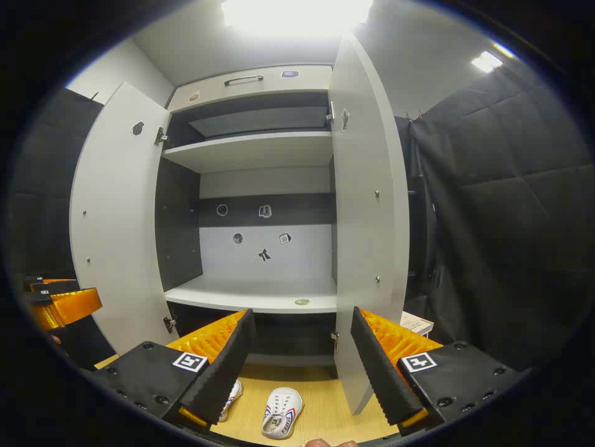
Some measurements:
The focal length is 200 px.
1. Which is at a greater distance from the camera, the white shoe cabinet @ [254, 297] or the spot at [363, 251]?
The white shoe cabinet @ [254, 297].
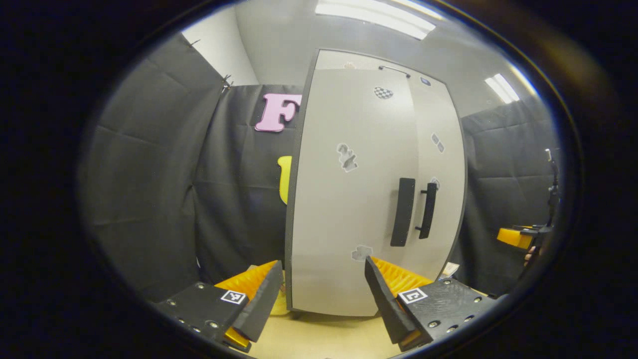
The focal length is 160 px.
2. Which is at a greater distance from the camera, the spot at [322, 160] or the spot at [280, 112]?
The spot at [280, 112].
